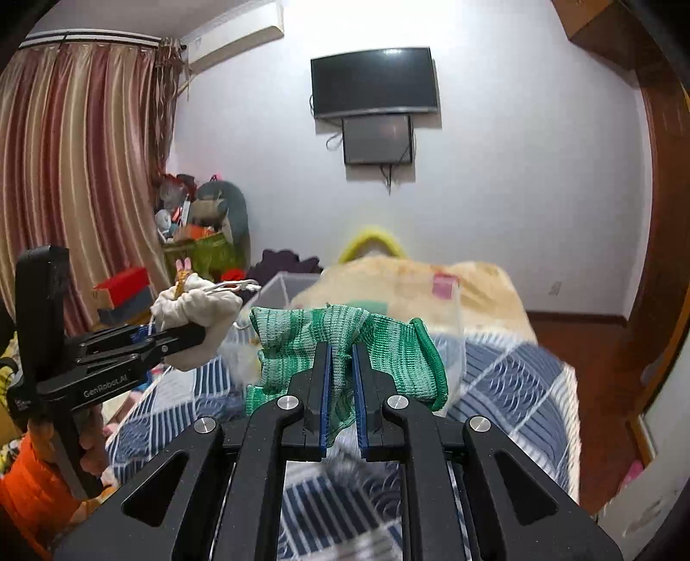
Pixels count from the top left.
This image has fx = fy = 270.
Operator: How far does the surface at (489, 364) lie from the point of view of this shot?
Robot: 0.26 m
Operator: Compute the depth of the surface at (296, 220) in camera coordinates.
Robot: 1.72 m
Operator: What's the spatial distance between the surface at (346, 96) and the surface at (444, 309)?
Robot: 1.44 m
